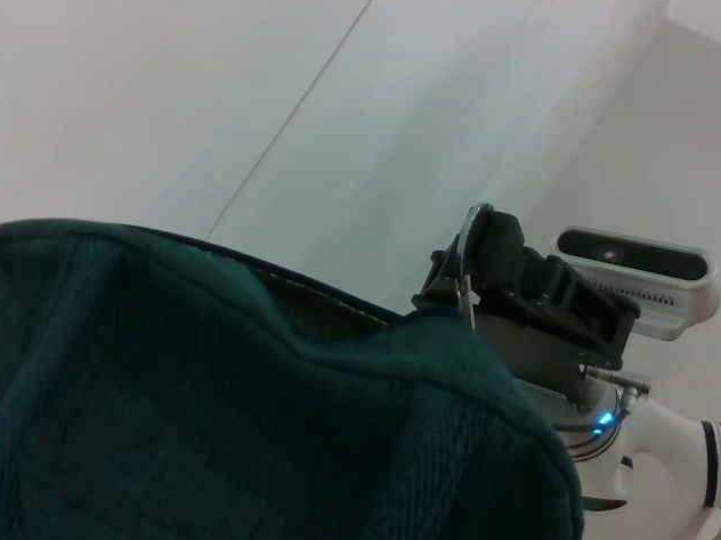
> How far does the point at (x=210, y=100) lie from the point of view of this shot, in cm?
~58.1 cm
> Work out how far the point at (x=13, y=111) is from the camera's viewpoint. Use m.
~0.444 m
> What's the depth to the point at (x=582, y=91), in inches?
~56.4 in
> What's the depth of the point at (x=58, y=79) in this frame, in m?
~0.458 m
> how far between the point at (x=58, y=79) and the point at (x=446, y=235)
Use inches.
~34.4 in
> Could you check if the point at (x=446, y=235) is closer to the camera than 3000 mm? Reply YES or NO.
YES
